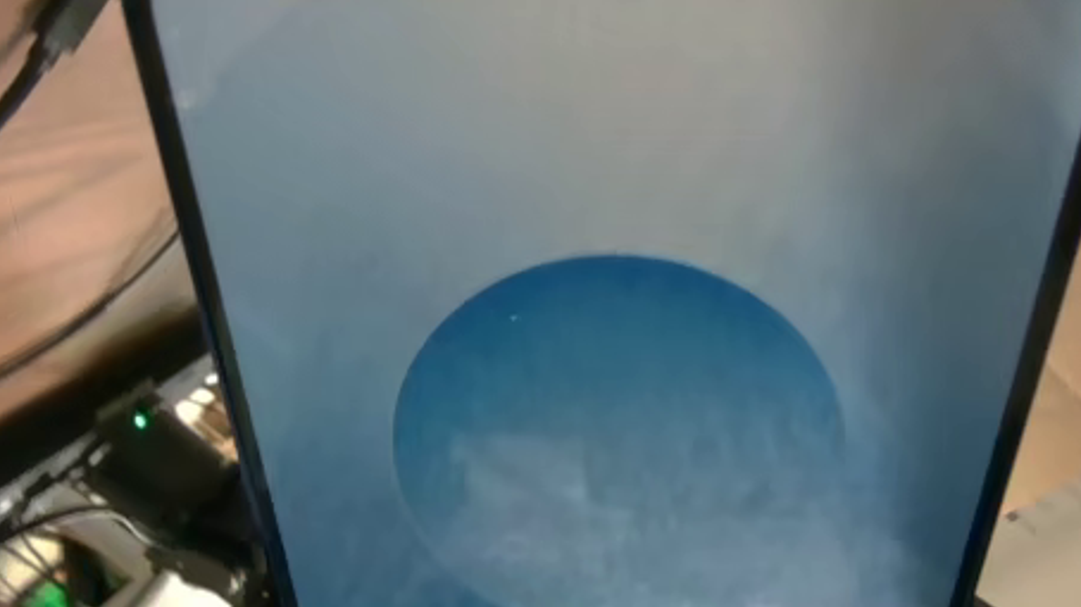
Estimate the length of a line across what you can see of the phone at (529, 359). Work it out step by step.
Actual size ~ 7.6 cm
Edges: (217, 359), (1041, 359)
Size in pixels = 1041 - 217 = 824 px
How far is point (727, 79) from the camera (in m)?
0.06
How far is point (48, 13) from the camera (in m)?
0.22
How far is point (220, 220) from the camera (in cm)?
6.6
